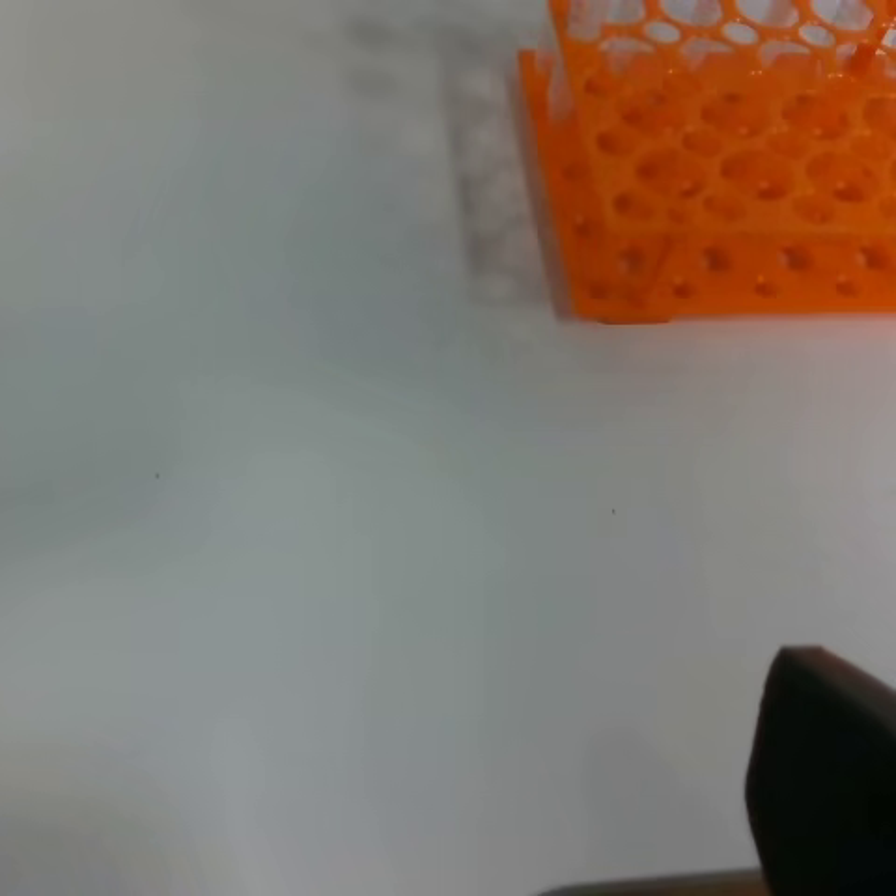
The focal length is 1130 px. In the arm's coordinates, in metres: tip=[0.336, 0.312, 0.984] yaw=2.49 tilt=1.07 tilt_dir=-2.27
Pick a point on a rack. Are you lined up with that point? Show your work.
Rack: at (721, 168)
Where the gripper would land if lowered vertically: below the image
Error right in the image ≈ 0.169 m
Error up in the image ≈ 0.300 m
Image right, in the arm's axes = (cos(yaw), sin(yaw)) = (cos(2.49), sin(2.49)) = (-0.795, 0.606)
Image up, in the arm's axes = (-sin(yaw), cos(yaw)) = (-0.606, -0.795)
Move = error right × image right + error up × image up = 0.169 × (-0.795, 0.606) + 0.300 × (-0.606, -0.795) = (-0.316, -0.136) m
New position = tip + move = (0.336, 0.312) + (-0.316, -0.136) = (0.020, 0.176) m
Length of the move = √((-0.316)² + (-0.136)²) = 0.344 m
Lined up (within 0.02 m)? 0.344 ≥ 0.02, so no
